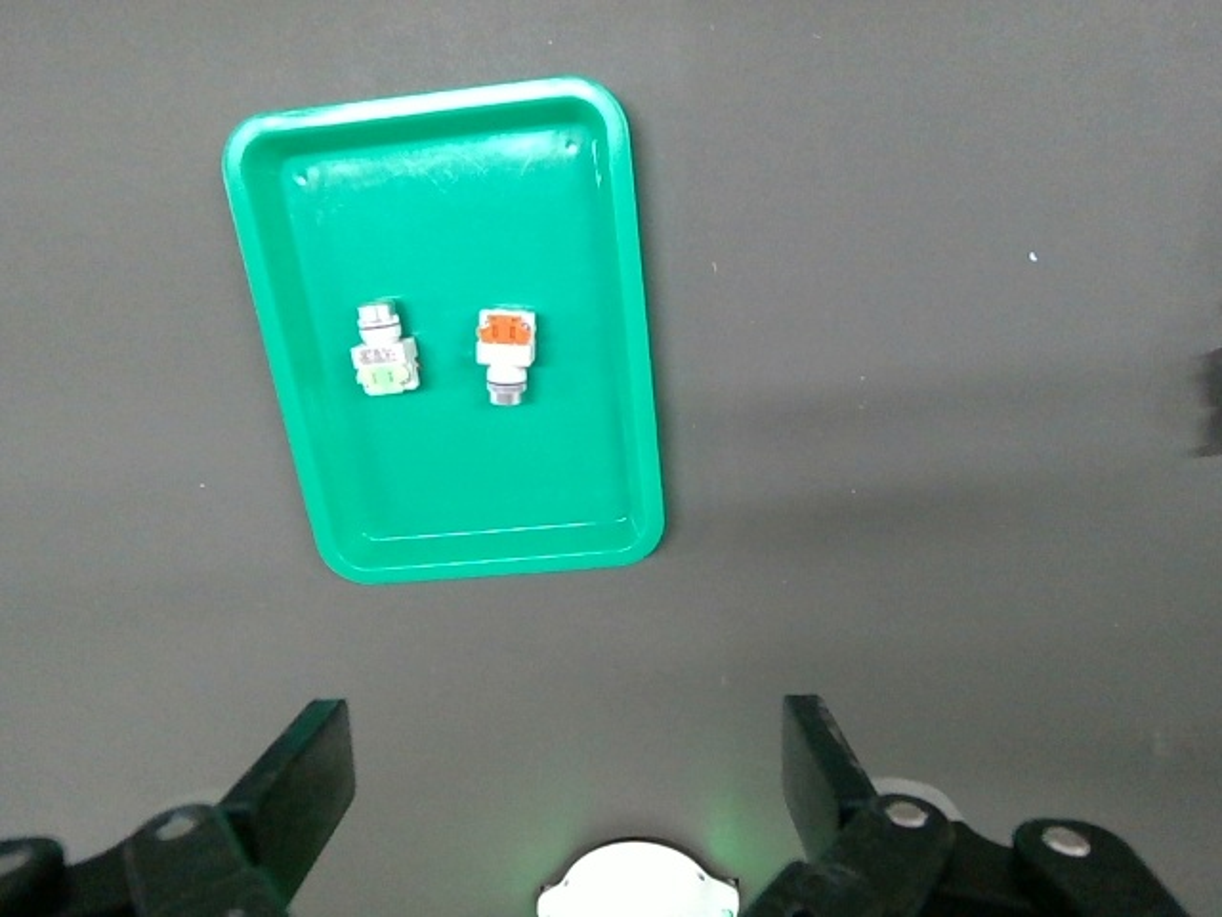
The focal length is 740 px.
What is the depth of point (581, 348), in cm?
52.9
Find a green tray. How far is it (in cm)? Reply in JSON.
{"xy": [451, 205], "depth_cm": 50.1}
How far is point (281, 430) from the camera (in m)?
0.560
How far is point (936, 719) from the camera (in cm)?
61.9
